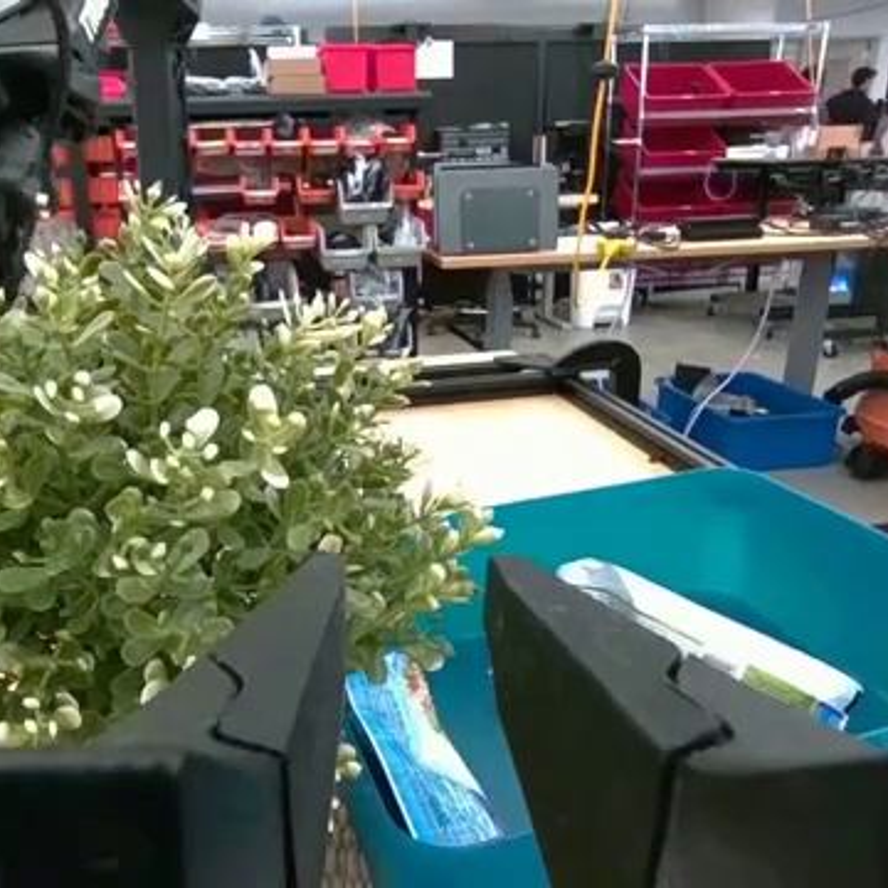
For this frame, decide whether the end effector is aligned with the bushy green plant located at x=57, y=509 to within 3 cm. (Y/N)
N
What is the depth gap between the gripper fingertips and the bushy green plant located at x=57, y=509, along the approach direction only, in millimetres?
Roughly 56 mm.
